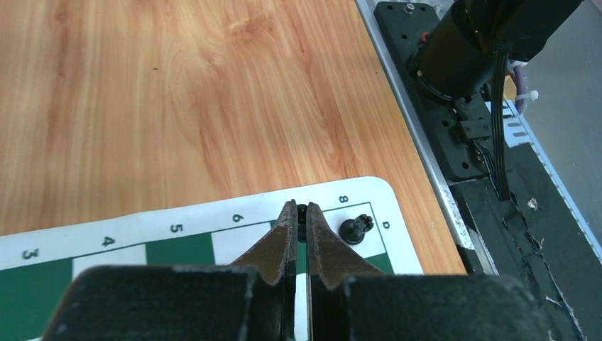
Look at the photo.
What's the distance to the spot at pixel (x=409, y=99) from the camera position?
27.9 centimeters or so.

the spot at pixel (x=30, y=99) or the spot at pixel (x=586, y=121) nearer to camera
Going with the spot at pixel (x=30, y=99).

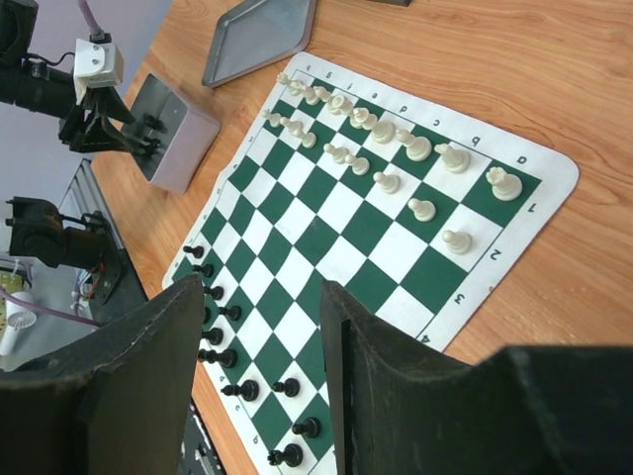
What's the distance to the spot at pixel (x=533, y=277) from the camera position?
27.3 centimeters or so.

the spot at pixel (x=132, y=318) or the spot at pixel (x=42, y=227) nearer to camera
Going with the spot at pixel (x=132, y=318).

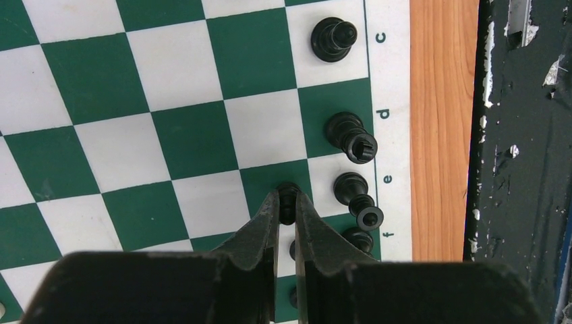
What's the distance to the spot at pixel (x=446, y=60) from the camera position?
14.7 centimeters or so.

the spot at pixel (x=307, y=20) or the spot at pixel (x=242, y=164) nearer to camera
Going with the spot at pixel (x=307, y=20).

